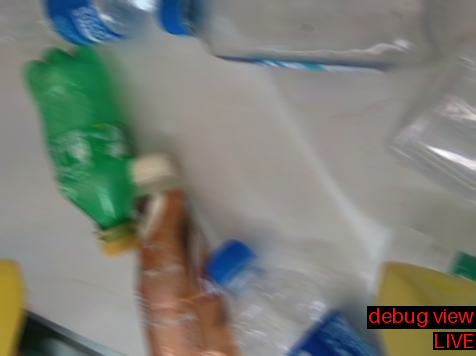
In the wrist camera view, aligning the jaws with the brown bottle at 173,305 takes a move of 1.5 centimeters to the left and 15.6 centimeters down.
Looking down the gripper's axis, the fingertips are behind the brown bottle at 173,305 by 13.0 centimeters.
